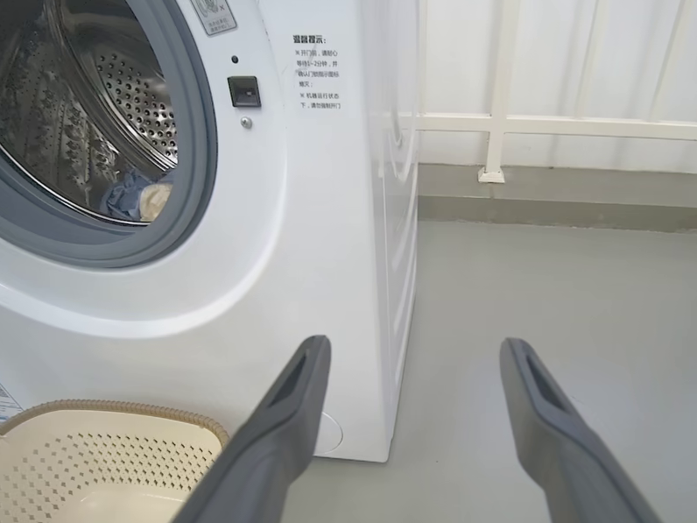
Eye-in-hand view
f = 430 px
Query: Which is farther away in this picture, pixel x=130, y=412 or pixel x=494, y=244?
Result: Between pixel x=130, y=412 and pixel x=494, y=244, the object deeper in the scene is pixel x=494, y=244.
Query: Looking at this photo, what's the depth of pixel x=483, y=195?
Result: The photo places pixel x=483, y=195 at a depth of 1.041m.
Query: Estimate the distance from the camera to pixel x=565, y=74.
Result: The scene depth at pixel x=565, y=74 is 0.974m.
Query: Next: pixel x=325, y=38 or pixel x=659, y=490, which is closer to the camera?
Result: Looking at pixel x=325, y=38 and pixel x=659, y=490, the camera sits closer to pixel x=325, y=38.
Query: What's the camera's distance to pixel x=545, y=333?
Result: Seen from the camera, pixel x=545, y=333 lies at a depth of 0.719m.
